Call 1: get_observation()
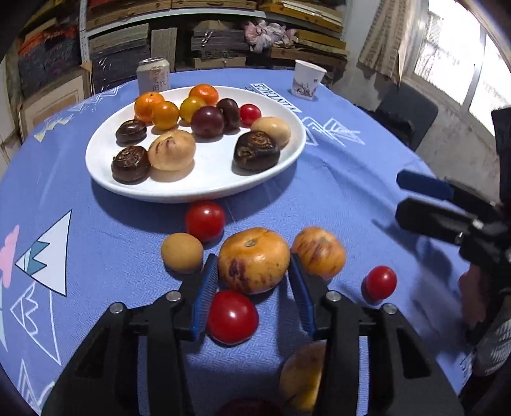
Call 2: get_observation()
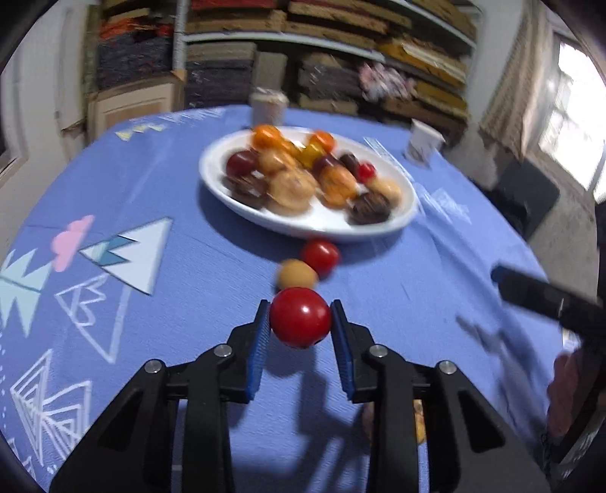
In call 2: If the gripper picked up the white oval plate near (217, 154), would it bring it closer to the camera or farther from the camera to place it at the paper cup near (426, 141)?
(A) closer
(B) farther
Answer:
B
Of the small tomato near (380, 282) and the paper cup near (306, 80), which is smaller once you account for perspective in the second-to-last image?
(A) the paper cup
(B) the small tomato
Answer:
B
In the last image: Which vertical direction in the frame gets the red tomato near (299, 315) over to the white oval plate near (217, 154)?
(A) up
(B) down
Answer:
A
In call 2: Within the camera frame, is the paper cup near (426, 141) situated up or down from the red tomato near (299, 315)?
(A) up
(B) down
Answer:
A
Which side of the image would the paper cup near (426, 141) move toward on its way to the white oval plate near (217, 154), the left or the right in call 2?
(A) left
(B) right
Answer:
A
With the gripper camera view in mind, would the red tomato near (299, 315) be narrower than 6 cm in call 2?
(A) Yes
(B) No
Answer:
A
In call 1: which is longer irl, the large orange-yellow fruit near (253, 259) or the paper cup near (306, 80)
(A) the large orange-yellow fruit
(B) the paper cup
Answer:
B
